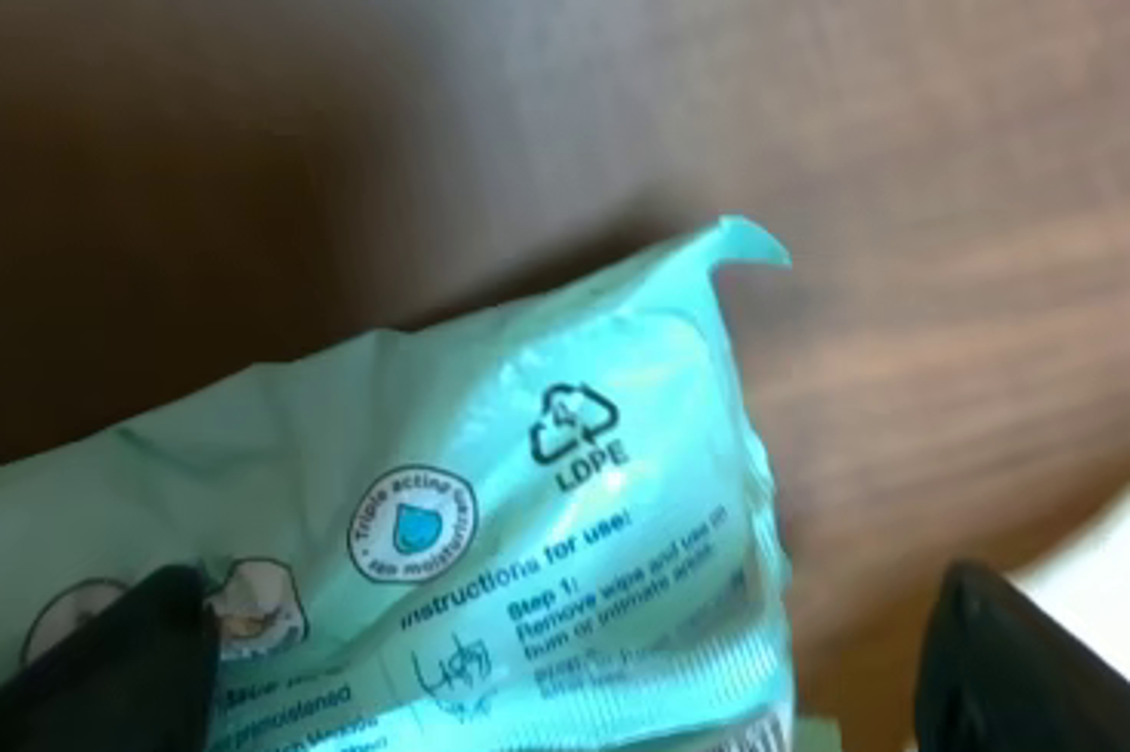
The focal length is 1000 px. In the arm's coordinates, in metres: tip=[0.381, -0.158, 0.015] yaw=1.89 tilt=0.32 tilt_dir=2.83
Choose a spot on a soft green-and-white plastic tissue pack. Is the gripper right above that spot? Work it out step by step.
Soft green-and-white plastic tissue pack: pixel (459, 498)
Where the gripper would land: (490, 625)
Error right in the picture ≈ -0.002 m
Error up in the picture ≈ 0.012 m
Picture right, in the arm's axes = (cos(yaw), sin(yaw)) = (cos(1.89), sin(1.89)) = (-0.314, 0.949)
Picture up, in the arm's axes = (-sin(yaw), cos(yaw)) = (-0.949, -0.314)
Move = error right × picture right + error up × picture up = -0.002 × (-0.314, 0.949) + 0.012 × (-0.949, -0.314) = (-0.011, -0.006) m
New position = tip + move = (0.381, -0.158) + (-0.011, -0.006) = (0.370, -0.164) m
Distance to move = √((-0.011)² + (-0.006)²) = 0.013 m
Lined up (within 0.02 m)? 0.013 < 0.02, so yes
